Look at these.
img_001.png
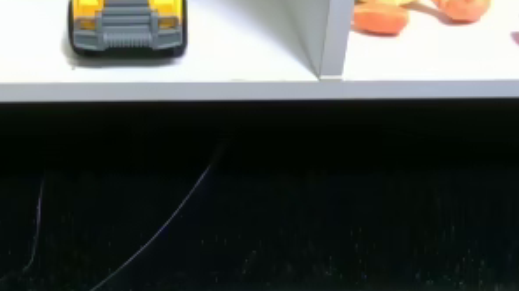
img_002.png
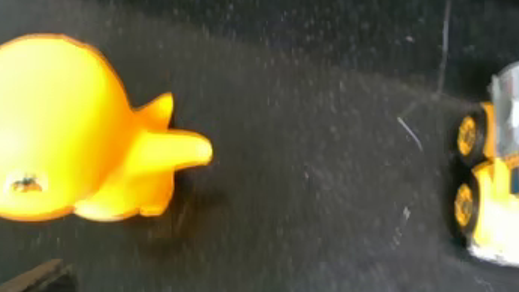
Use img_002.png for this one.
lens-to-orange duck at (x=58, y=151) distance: 174 millimeters
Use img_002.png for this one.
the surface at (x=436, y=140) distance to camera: 303 millimeters
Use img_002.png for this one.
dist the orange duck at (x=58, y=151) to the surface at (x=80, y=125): 12 millimeters
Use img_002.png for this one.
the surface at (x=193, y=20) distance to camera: 339 millimeters
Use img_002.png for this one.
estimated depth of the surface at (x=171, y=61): 328 millimeters
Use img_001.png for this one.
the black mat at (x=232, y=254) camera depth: 325 millimeters
